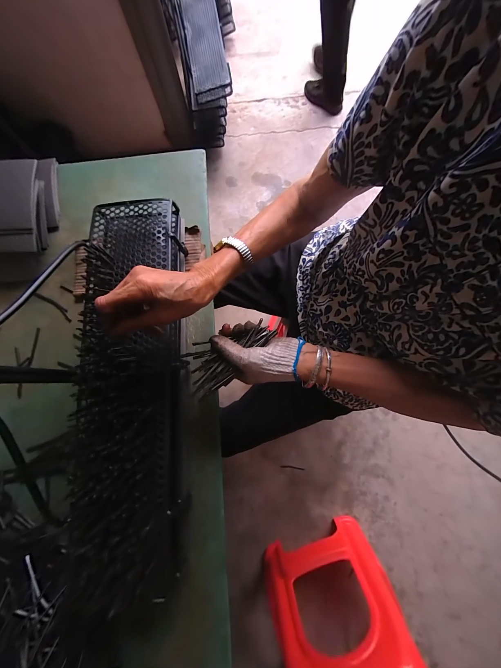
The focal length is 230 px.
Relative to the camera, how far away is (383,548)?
89.0 cm

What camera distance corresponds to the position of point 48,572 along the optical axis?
1.213 feet

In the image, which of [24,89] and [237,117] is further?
[237,117]

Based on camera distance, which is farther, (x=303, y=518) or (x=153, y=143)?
(x=153, y=143)

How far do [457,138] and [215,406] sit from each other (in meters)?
0.429

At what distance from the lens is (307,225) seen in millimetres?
379

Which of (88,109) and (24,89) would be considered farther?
(88,109)

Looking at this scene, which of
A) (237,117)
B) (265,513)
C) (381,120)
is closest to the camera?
(381,120)

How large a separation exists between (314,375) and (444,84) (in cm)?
26.7

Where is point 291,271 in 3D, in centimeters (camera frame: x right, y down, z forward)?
(9.4, -14.5, 53.3)

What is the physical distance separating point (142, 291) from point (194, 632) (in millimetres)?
529

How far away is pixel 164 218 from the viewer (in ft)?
1.315

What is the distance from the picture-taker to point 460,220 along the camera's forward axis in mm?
172

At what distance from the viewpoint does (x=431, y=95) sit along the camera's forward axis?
17.1 centimetres

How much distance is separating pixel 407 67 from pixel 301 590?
138.7 cm

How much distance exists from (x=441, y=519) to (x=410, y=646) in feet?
1.686

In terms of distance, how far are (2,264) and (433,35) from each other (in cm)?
69.9

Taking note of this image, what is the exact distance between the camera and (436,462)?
95.4cm

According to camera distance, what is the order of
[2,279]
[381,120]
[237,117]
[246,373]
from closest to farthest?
[381,120]
[246,373]
[2,279]
[237,117]

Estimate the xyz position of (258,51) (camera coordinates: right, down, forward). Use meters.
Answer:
(0.055, -1.861, 1.519)

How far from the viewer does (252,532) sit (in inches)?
34.04

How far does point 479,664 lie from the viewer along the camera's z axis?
78.0cm

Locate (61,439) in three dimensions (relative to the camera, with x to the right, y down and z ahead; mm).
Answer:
(-343, 192, 420)
